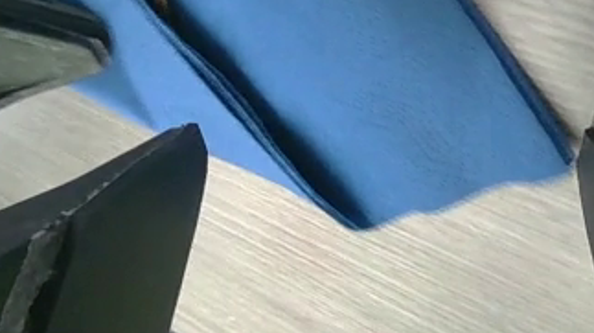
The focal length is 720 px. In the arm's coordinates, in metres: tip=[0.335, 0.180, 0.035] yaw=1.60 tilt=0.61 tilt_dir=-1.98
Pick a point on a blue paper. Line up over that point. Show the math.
Blue paper: pixel (335, 67)
Spot straight below the gripper: (448, 89)
Error right in the image ≈ -0.033 m
Error up in the image ≈ -0.006 m, after correcting for the viewing angle (in raw pixels, the point is above the landing spot)
Image right, in the arm's axes = (cos(yaw), sin(yaw)) = (cos(1.60), sin(1.60)) = (-0.029, 1.000)
Image up, in the arm's axes = (-sin(yaw), cos(yaw)) = (-1.000, -0.029)
Move = error right * image right + error up * image up = -0.033 * (-0.029, 1.000) + (-0.006) * (-1.000, -0.029) = (0.007, -0.033) m
Goal = tip + move = (0.335, 0.180) + (0.007, -0.033) = (0.342, 0.147) m
Length of the move = sqrt(0.007^2 + (-0.033)^2) = 0.034 m
Lined up before moving (within 0.02 m)? 0.034 >= 0.02, so no
